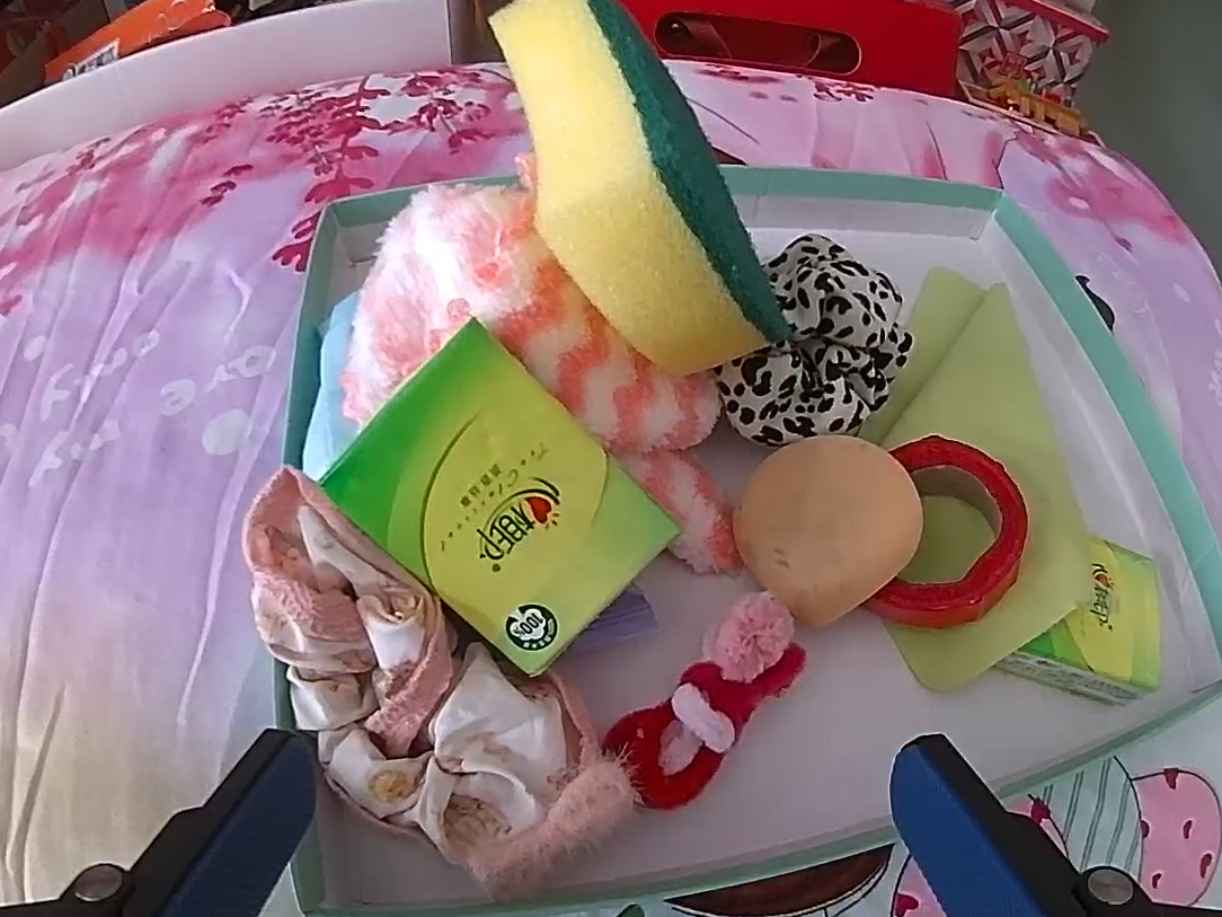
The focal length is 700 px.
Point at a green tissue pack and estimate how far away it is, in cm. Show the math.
Position in the image: (496, 505)
Edges: (391, 398), (605, 608)
Apparent size = sqrt((605 - 391)**2 + (608 - 398)**2) = 300 px
Physical size ~ 6.2 cm
Depth = focal length * physical size / apparent size = 700 * 6.2 / 300 = 14.5 cm
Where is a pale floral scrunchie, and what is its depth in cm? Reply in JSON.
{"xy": [406, 697], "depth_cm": 14.1}
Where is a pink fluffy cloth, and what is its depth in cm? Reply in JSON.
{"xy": [462, 280], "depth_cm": 14.5}
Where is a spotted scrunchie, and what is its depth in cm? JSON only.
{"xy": [823, 359], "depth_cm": 18.2}
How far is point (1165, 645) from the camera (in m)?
0.186
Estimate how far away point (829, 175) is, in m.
0.245
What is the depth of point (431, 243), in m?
0.146
